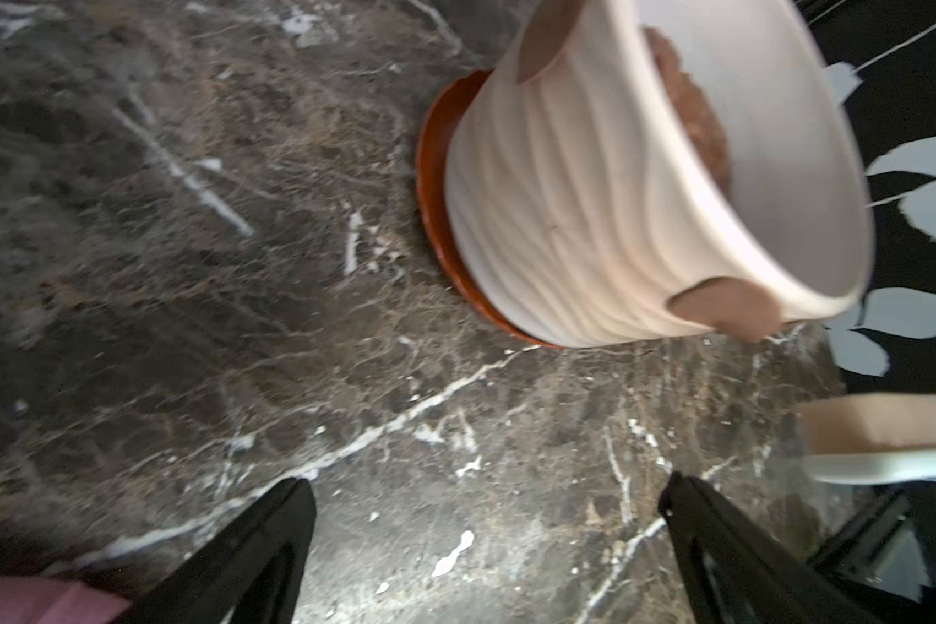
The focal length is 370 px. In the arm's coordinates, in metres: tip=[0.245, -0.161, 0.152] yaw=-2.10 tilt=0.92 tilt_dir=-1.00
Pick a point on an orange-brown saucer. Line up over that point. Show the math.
Orange-brown saucer: pixel (433, 153)
Going straight down, the gripper lands at: (363, 450)
Error right in the image ≈ 0.024 m
Error up in the image ≈ 0.179 m
Image right, in the arm's axes = (cos(yaw), sin(yaw)) = (cos(-2.10), sin(-2.10)) = (-0.505, -0.863)
Image up, in the arm's axes = (-sin(yaw), cos(yaw)) = (0.863, -0.505)
Move = error right · image right + error up · image up = 0.024 · (-0.505, -0.863) + 0.179 · (0.863, -0.505) = (0.142, -0.111) m
Goal = tip + move = (0.245, -0.161) + (0.142, -0.111) = (0.387, -0.272) m
Distance to move = √(0.142² + (-0.111)²) = 0.180 m
Already lined up (within 0.02 m)? 0.180 ≥ 0.02, so no
